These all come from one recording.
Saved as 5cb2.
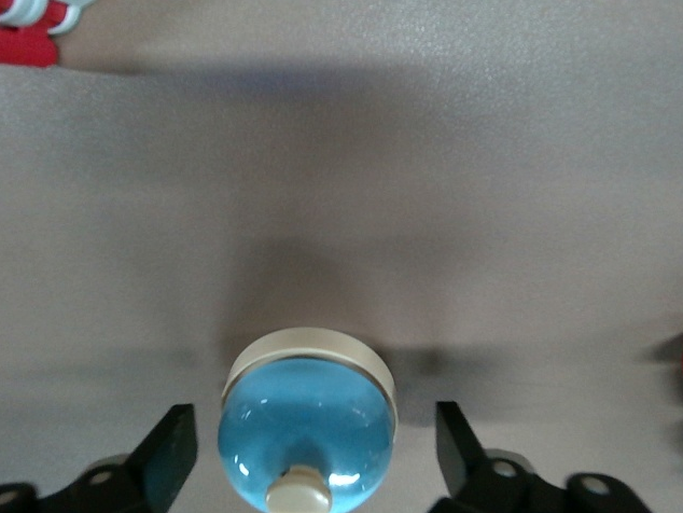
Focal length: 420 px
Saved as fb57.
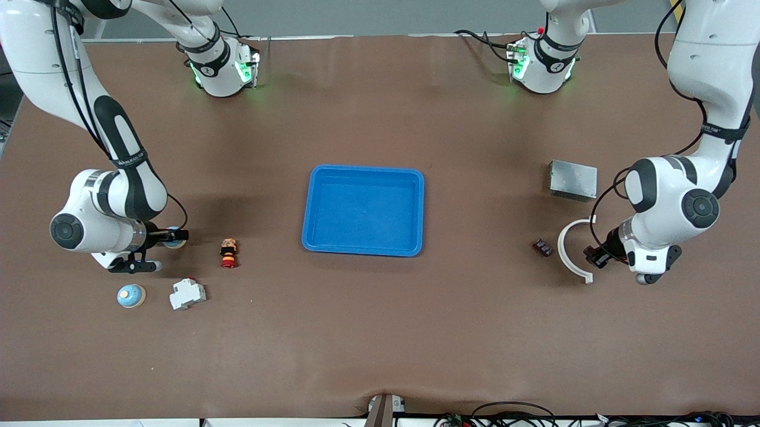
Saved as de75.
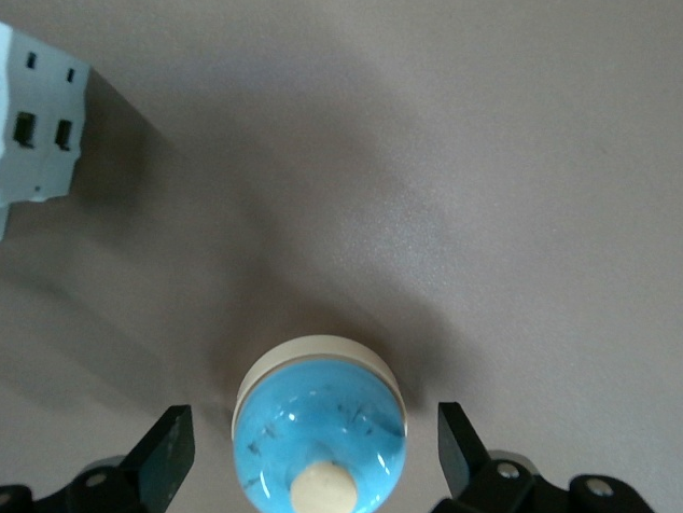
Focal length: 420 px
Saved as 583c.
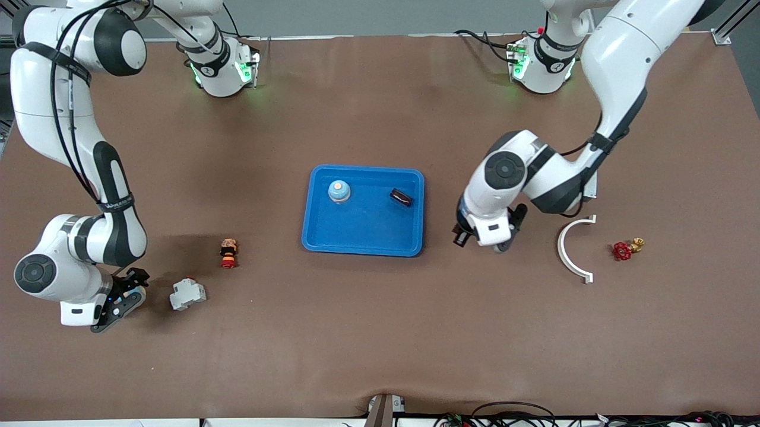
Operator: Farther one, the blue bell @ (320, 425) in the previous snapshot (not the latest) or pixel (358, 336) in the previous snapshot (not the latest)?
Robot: Pixel (358, 336) in the previous snapshot (not the latest).
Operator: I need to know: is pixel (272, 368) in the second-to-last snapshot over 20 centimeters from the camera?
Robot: No.
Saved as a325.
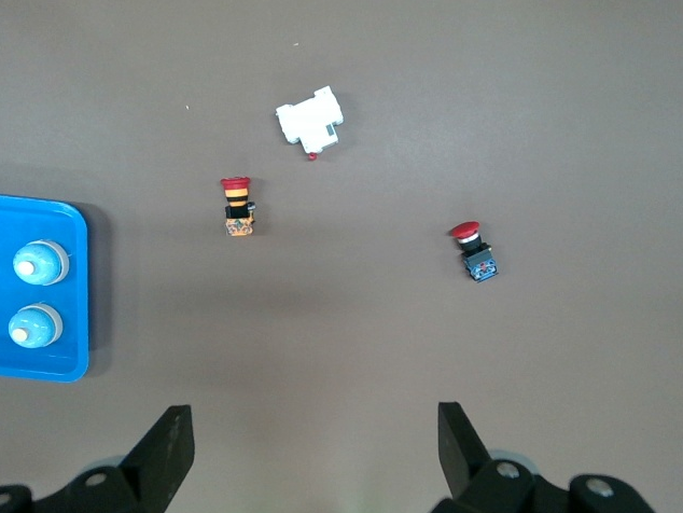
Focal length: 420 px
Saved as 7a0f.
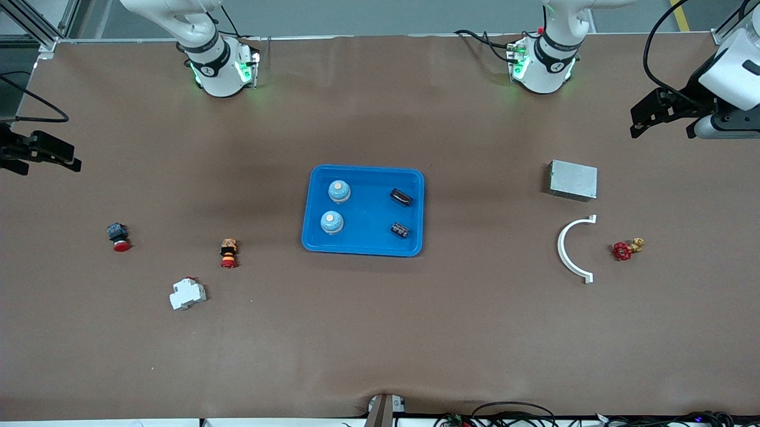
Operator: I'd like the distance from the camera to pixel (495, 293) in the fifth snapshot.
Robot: Approximately 59.6 centimeters.
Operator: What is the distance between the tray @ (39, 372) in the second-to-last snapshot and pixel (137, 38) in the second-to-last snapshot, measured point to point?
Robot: Approximately 49.2 centimeters.
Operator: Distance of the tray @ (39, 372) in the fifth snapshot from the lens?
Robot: Approximately 60.4 centimeters.
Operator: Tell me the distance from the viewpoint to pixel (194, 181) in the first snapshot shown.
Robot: Approximately 12.7 centimeters.
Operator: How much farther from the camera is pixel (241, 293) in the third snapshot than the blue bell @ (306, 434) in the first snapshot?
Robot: 2.6 centimeters.
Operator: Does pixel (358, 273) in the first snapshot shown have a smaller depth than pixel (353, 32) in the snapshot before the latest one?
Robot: Yes.
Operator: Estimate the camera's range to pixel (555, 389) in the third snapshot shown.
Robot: Approximately 16.5 centimeters.
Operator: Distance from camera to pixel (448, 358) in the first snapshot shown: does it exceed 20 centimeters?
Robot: No.
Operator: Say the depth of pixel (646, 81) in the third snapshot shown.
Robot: Approximately 14.2 centimeters.
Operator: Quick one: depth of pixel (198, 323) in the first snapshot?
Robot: Approximately 14.6 centimeters.
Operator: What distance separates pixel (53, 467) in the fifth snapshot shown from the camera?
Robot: Approximately 66.5 centimeters.
